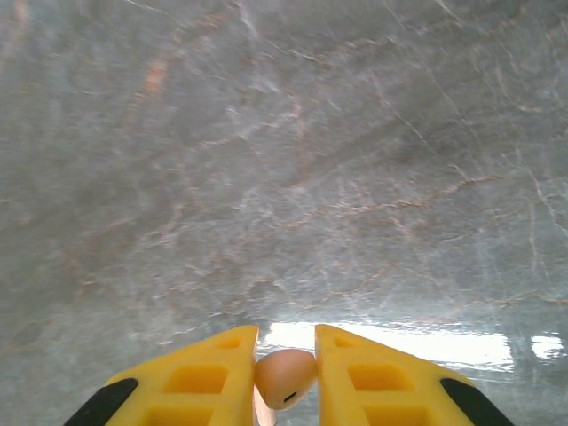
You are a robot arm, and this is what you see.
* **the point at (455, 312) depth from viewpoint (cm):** 15.0
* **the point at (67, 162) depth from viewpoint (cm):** 22.5
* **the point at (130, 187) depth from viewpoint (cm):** 20.8
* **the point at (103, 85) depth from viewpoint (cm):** 20.3
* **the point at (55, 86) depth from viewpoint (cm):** 21.8
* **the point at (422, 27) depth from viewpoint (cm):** 13.6
